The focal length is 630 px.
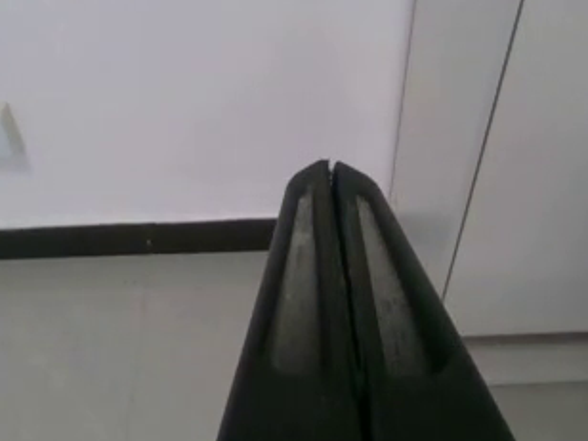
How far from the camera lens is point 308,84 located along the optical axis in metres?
0.83

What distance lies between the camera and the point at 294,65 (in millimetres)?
807

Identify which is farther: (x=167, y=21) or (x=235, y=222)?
(x=235, y=222)

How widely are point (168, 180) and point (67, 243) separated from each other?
8.38 inches

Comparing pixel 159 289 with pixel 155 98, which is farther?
pixel 159 289

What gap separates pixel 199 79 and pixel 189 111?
5.4cm

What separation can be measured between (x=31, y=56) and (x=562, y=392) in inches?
33.93

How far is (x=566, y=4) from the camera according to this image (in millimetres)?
456

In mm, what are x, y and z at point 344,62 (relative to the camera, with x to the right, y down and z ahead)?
(63, -207, 810)

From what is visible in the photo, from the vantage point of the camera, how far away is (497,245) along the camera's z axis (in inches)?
25.84

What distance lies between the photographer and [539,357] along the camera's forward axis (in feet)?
3.00

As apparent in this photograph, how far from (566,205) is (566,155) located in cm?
7.0

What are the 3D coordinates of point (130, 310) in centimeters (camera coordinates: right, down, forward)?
(-25.8, 14.0, 96.6)

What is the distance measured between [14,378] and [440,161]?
2.202 feet

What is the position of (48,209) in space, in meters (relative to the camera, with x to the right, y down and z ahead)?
(-0.387, -0.018, 0.960)

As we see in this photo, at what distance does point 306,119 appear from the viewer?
2.860ft

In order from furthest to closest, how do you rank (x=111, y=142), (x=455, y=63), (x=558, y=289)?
(x=111, y=142) > (x=558, y=289) > (x=455, y=63)

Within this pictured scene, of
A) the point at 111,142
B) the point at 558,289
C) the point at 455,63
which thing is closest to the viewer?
the point at 455,63

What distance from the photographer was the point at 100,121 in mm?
851

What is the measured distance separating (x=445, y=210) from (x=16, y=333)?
0.67 meters

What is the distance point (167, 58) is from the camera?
0.79 metres

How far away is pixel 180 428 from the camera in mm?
850

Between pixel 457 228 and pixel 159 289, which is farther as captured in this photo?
pixel 159 289
